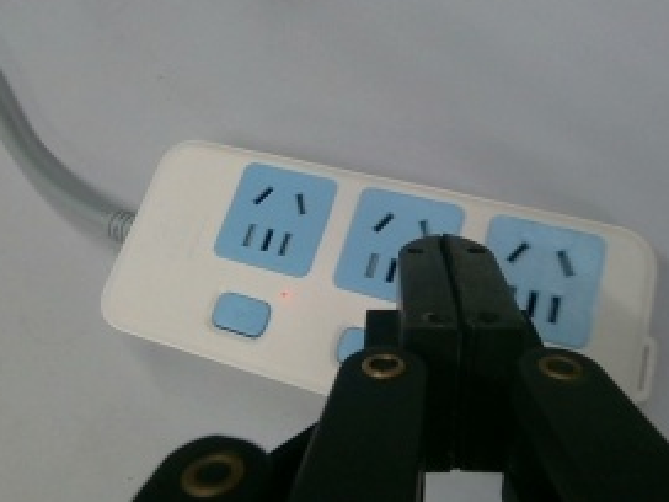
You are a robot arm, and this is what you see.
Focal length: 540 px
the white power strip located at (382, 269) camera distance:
6.3 inches
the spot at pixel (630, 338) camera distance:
5.5 inches
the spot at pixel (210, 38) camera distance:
9.6 inches
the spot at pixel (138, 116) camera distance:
9.4 inches
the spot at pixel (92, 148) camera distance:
9.5 inches
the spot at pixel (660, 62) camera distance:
7.3 inches
